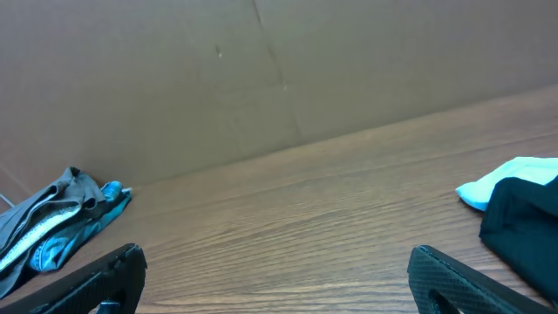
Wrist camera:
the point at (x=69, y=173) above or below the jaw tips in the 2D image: above
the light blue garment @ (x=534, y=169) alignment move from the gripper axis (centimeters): 29.9 right, 7.9 down
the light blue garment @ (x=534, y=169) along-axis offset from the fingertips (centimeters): 22.1
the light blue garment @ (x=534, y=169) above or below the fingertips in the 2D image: above
